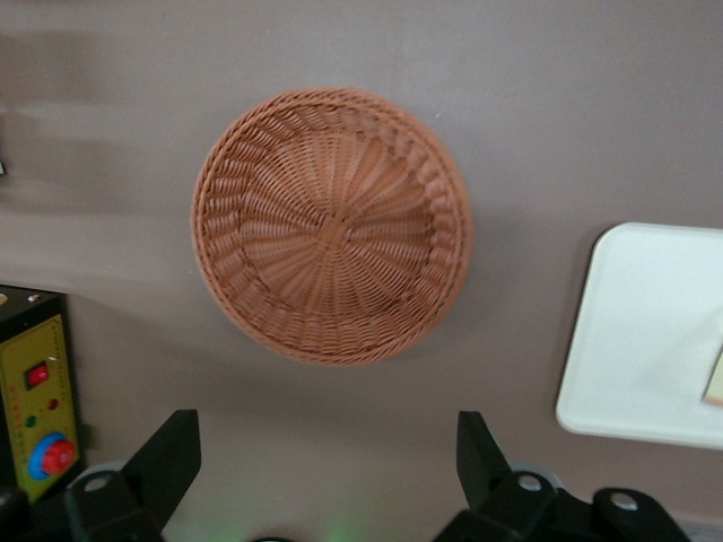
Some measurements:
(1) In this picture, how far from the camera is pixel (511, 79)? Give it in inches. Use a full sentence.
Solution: Measured from the camera, pixel (511, 79) is 17.3 inches away.
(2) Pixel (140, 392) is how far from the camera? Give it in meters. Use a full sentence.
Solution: The distance between the lens and pixel (140, 392) is 0.604 meters.
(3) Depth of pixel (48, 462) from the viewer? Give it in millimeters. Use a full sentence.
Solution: Looking through the camera, pixel (48, 462) is about 566 millimeters away.
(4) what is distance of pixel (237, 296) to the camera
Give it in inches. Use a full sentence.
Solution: From where the picture was taken, pixel (237, 296) is about 19.7 inches away.
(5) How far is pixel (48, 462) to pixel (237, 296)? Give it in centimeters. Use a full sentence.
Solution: Pixel (48, 462) and pixel (237, 296) sit about 35.1 centimeters from each other.
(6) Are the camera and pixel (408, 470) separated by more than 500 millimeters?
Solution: Yes
